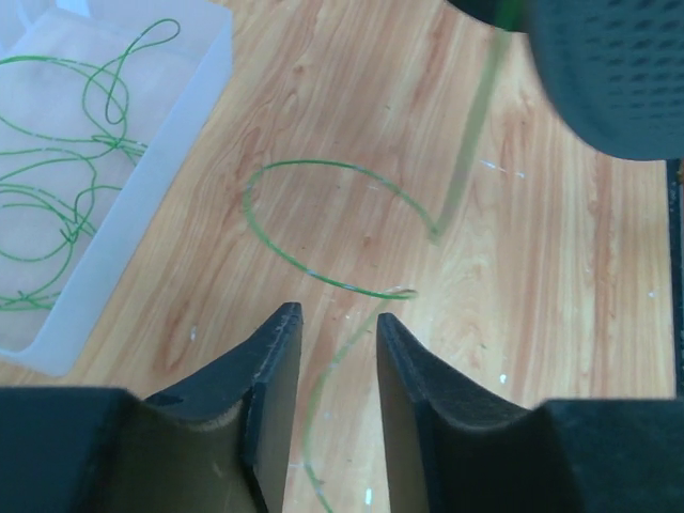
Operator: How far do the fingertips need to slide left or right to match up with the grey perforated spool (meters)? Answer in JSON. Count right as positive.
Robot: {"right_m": 0.065}
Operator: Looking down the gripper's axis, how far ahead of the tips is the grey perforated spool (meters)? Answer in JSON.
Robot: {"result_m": 0.007}
